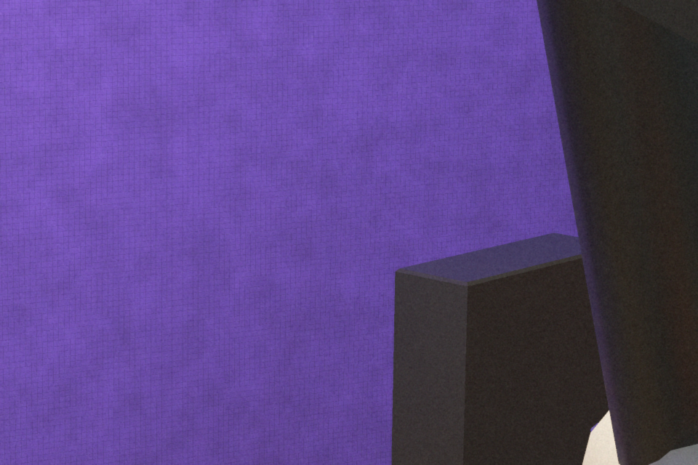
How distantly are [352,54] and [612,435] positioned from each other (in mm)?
2542

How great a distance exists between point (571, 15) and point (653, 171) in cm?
7.0

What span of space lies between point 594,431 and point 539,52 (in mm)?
2678

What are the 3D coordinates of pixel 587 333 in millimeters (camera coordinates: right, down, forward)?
(308, 131, 3014)

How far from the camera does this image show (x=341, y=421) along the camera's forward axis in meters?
3.653

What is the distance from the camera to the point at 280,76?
349.2 centimetres

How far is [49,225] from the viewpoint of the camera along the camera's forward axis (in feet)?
11.041

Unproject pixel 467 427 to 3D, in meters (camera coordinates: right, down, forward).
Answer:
(0.145, 0.239, 2.853)

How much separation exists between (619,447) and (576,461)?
2066 mm

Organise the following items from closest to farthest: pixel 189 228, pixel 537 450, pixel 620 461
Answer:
1. pixel 620 461
2. pixel 537 450
3. pixel 189 228

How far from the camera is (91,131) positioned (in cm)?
336.9

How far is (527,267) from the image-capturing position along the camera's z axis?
2.903 meters

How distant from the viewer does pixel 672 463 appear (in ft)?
3.119

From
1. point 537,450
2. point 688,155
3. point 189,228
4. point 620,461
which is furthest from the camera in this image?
point 189,228

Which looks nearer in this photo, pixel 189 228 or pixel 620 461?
pixel 620 461

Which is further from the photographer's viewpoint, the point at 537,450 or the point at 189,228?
the point at 189,228

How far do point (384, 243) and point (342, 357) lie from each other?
0.621 ft

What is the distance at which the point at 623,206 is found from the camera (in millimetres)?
940

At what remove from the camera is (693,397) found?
3.119ft

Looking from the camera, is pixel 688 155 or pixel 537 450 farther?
pixel 537 450

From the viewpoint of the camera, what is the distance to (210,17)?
3422 millimetres

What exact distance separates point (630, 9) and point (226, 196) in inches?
101.93

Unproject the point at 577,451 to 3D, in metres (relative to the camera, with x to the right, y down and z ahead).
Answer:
(0.298, 0.285, 3.037)
